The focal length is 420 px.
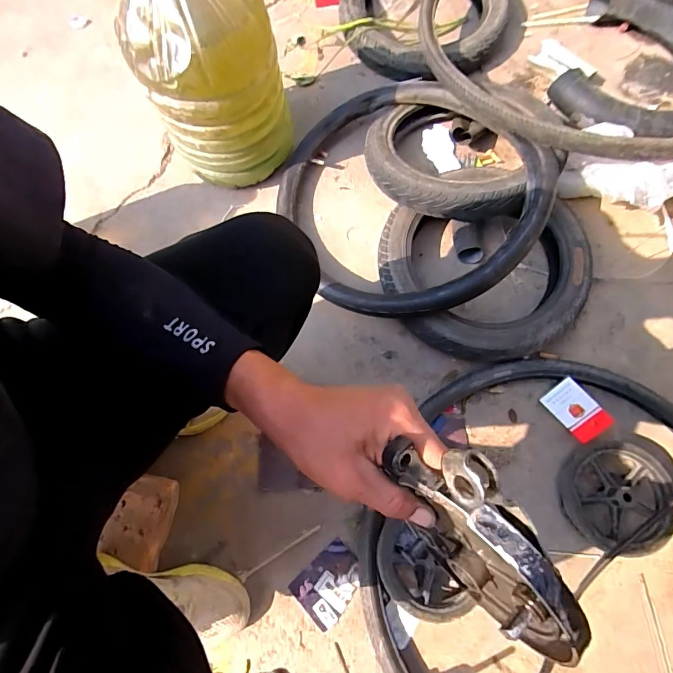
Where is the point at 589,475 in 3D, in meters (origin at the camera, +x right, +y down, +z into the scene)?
(0.391, 0.215, 0.641)

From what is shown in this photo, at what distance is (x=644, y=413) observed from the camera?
65.9cm

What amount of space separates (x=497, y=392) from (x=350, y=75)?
74.1 centimetres

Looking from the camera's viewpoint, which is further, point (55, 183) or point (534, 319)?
point (534, 319)

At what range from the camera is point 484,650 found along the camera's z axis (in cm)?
58.8

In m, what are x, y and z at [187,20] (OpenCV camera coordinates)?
(-0.190, -0.402, 0.529)

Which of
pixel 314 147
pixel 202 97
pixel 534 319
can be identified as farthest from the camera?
pixel 314 147

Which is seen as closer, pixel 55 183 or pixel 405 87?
pixel 55 183

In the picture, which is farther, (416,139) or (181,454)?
(416,139)

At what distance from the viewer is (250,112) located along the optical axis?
66.2 centimetres

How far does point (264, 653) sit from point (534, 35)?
1293 mm

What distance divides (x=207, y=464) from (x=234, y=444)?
2.01 inches

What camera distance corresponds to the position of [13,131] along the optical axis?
27.3cm

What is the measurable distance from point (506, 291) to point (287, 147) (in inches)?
19.51

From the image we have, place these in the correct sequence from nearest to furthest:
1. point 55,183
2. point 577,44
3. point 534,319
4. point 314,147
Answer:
point 55,183 → point 534,319 → point 314,147 → point 577,44

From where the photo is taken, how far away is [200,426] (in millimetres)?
677

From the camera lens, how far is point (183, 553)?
641 millimetres

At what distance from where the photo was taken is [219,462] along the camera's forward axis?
2.228ft

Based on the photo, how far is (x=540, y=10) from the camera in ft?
3.15

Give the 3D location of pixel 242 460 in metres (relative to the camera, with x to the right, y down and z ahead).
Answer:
(-0.152, 0.202, 0.679)

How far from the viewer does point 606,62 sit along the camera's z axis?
90.9 cm

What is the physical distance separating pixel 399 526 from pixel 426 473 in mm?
431

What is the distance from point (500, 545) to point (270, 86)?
705mm
